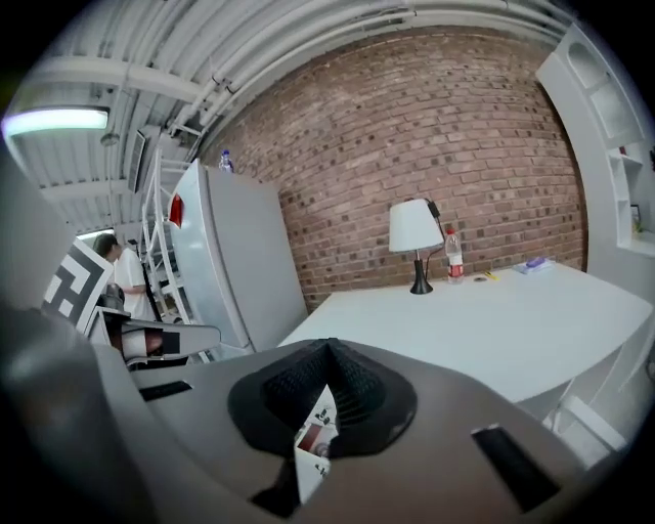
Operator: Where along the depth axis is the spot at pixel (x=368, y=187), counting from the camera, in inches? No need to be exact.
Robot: About 31 inches from the camera.
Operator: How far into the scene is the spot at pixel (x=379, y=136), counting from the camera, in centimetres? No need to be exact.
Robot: The depth is 70 centimetres.
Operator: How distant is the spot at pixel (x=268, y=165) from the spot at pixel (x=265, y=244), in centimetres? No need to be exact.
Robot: About 67 centimetres.
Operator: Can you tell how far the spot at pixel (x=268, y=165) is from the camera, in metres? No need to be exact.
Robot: Close to 1.00 metres.
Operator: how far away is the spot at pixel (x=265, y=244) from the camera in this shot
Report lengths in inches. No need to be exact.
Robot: Depth: 32 inches.
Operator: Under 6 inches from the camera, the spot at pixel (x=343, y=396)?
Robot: Yes
